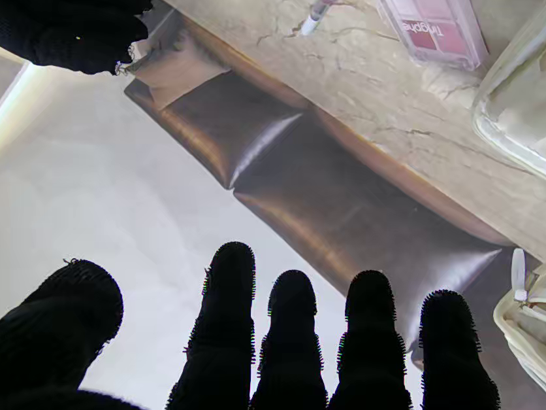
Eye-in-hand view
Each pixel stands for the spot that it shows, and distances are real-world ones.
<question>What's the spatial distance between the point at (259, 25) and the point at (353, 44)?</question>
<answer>21.1 cm</answer>
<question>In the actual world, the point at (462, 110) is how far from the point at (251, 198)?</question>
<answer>38.6 cm</answer>
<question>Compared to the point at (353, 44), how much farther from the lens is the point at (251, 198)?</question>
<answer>27.3 cm</answer>
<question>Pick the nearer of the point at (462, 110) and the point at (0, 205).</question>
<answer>the point at (462, 110)</answer>
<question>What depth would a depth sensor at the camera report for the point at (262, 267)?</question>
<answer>57.1 cm</answer>
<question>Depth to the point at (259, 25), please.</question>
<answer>51.2 cm</answer>
